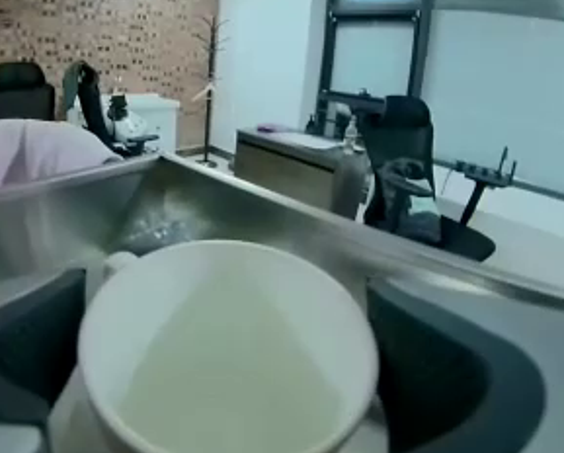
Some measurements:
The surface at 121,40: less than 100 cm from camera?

nope

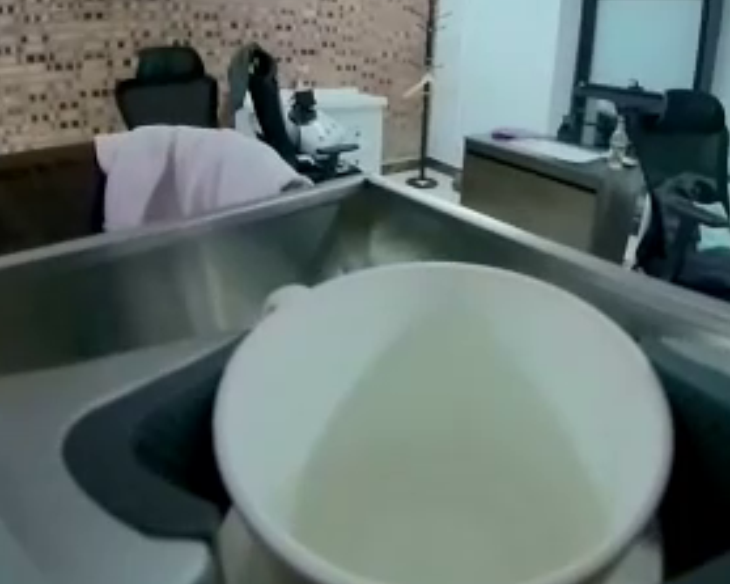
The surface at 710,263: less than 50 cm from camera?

nope

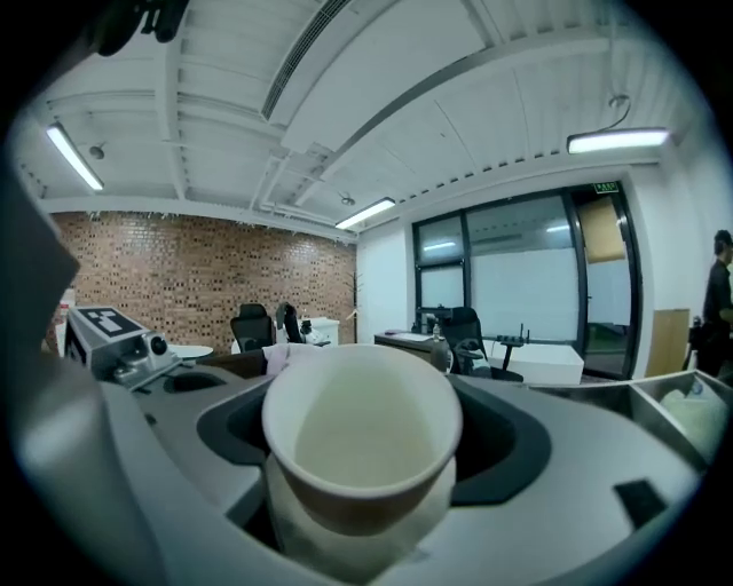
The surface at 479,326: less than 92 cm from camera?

nope

